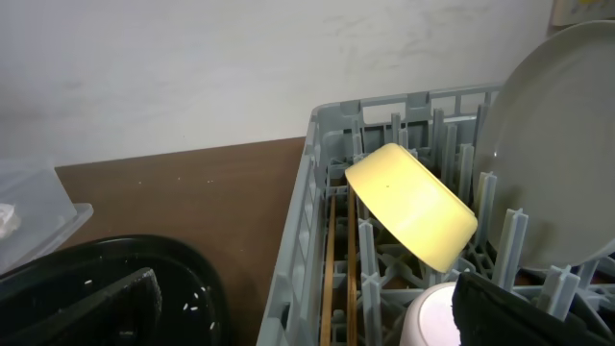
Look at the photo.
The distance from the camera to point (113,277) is 36.3 centimetres.
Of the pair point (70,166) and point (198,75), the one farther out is point (70,166).
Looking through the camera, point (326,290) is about 27.7 centimetres away.
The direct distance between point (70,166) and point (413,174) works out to 78.6 centimetres.
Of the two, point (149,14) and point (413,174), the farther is point (149,14).
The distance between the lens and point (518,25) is 51.0 centimetres.
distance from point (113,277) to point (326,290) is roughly 25.9 centimetres
